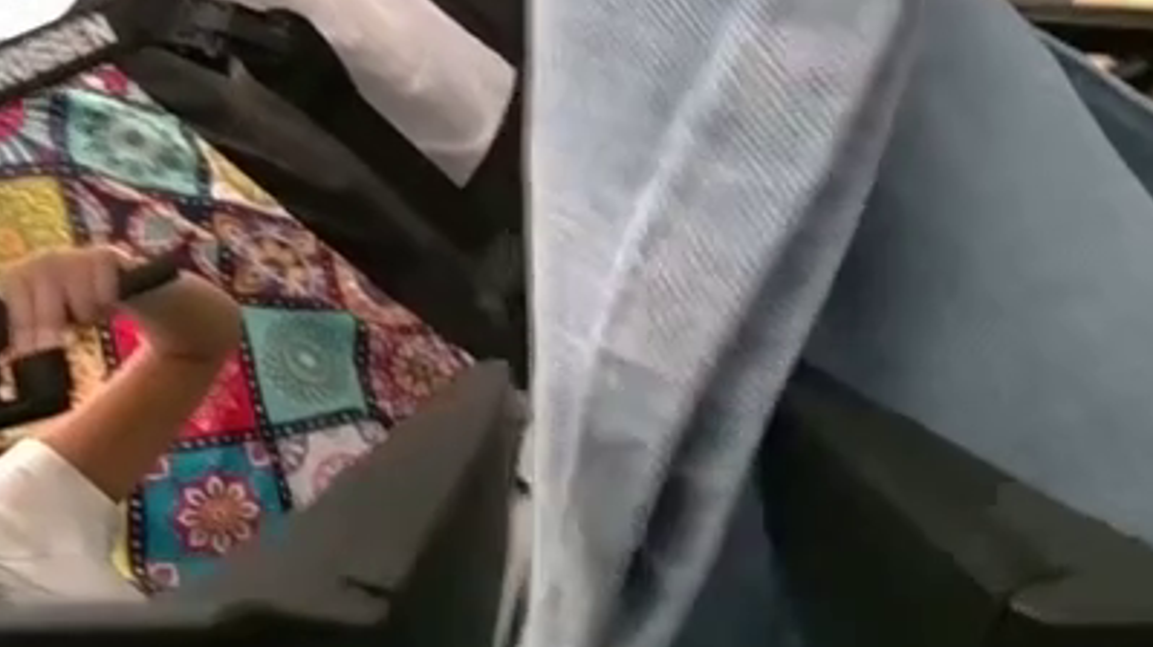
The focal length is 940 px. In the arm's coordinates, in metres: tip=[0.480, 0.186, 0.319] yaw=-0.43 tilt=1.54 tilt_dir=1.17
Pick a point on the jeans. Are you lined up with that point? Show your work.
Jeans: pixel (660, 298)
Spot straight below the gripper: below the image
Offset right in the image ≈ 0.014 m
Offset up in the image ≈ -0.010 m, ignoring height (the point only appears above the landing spot because of the viewpoint)
Image right, in the arm's axes = (cos(yaw), sin(yaw)) = (cos(-0.43), sin(-0.43)) = (0.909, -0.417)
Image up, in the arm's axes = (-sin(yaw), cos(yaw)) = (0.417, 0.909)
Move = offset right · image right + offset up · image up = 0.014 · (0.909, -0.417) + (-0.010) · (0.417, 0.909) = (0.009, -0.015) m
Goal = tip + move = (0.480, 0.186) + (0.009, -0.015) = (0.489, 0.171) m
Distance to move = √(0.009² + (-0.015)²) = 0.017 m
Lined up (within 0.02 m)? 0.017 < 0.02, so yes
